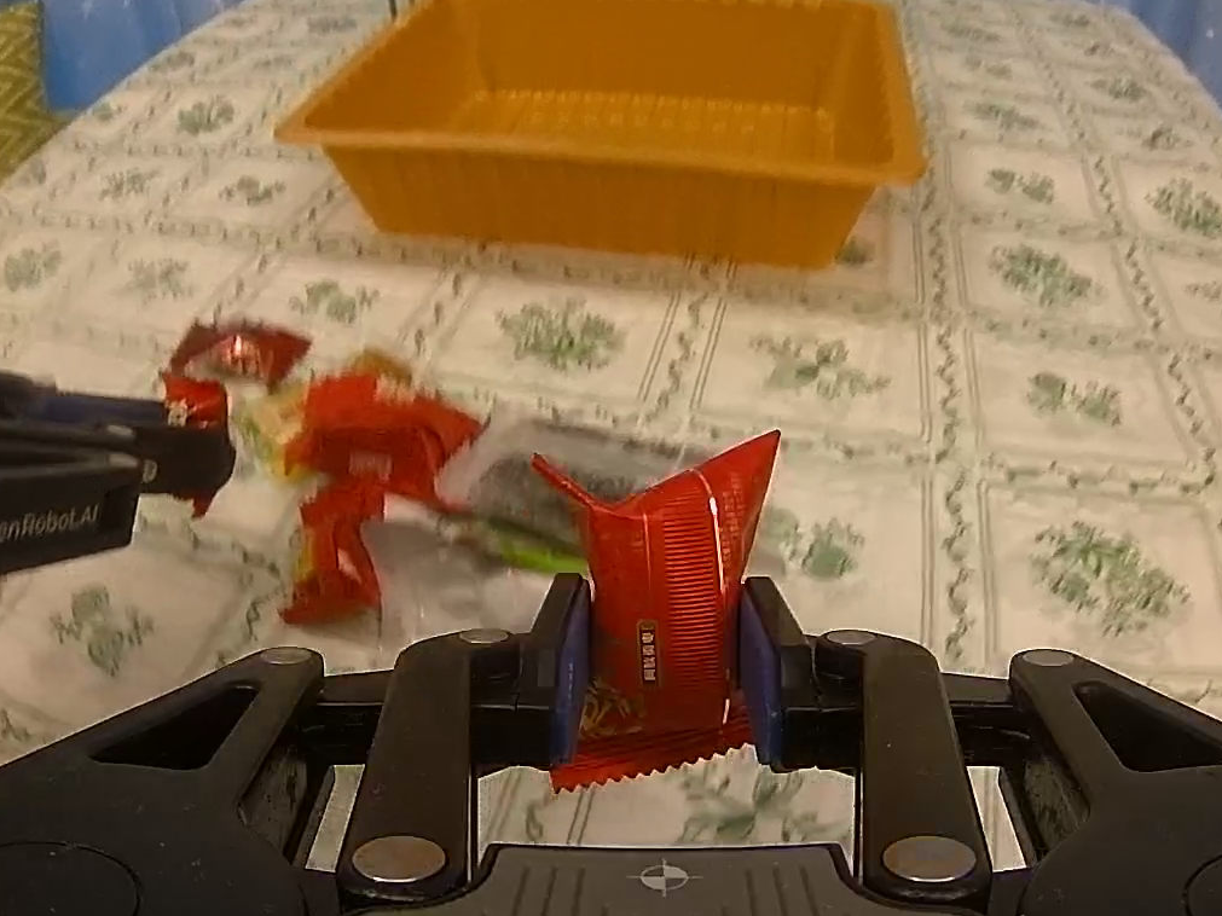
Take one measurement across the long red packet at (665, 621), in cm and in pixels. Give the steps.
Physical size ≈ 4.3 cm
Edges: (658, 483), (674, 765)
Size in pixels = √((674 − 658)² + (765 − 483)²) = 282 px
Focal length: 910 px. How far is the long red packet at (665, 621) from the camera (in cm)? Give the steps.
Distance = focal length × physical size / size in pixels = 910 × 4.3 / 282 = 13.9 cm
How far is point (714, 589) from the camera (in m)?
0.13
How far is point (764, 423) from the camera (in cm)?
31.3
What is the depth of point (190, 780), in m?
0.06
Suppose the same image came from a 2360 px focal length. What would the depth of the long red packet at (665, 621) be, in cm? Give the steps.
Distance = focal length × physical size / size in pixels = 2360 × 4.3 / 282 = 36.0 cm
